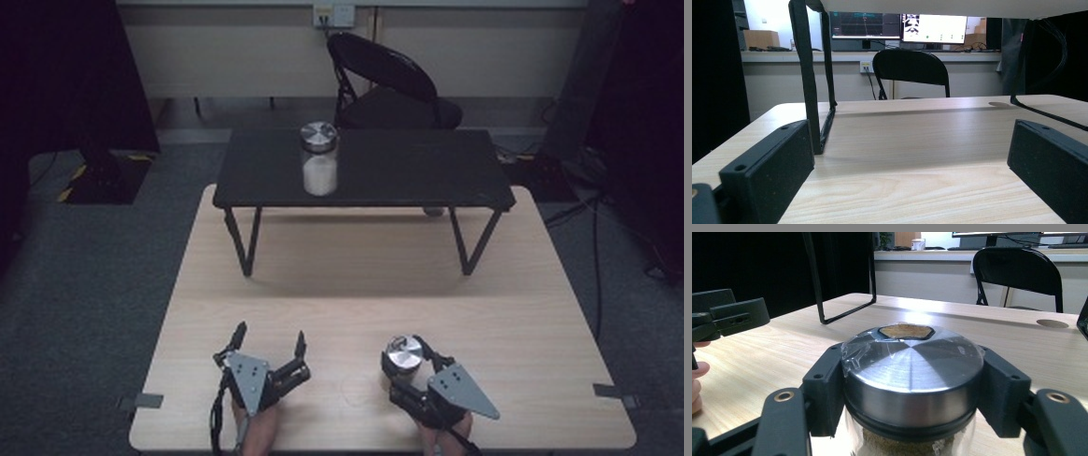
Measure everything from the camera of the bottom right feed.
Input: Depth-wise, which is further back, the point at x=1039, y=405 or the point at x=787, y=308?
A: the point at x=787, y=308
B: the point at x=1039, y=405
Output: A
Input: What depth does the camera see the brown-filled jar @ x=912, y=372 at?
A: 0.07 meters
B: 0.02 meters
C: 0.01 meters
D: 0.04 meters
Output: A
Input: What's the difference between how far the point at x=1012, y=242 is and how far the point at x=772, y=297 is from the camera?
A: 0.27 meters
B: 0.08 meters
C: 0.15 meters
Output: A
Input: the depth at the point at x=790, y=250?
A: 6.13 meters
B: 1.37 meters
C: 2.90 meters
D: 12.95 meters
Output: B
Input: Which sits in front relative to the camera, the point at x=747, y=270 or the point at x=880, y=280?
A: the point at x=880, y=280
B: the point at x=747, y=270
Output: B
